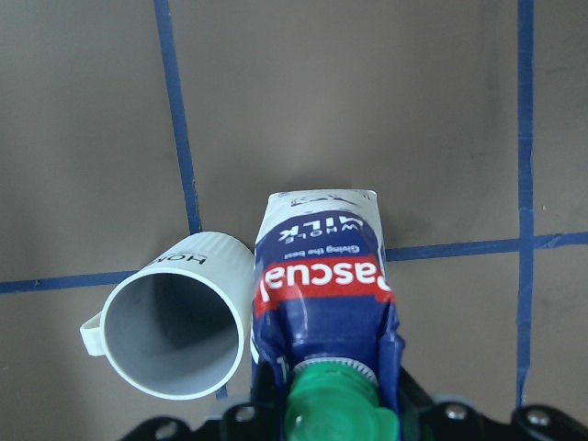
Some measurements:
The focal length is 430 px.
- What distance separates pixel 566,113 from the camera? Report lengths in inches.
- 11.4 in.
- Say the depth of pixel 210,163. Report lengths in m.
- 0.316 m.
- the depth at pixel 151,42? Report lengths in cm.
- 30.0 cm.
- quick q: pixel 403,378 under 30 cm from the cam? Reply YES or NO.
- YES.
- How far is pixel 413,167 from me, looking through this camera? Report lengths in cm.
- 30.5 cm.
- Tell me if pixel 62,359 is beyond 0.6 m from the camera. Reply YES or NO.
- NO.
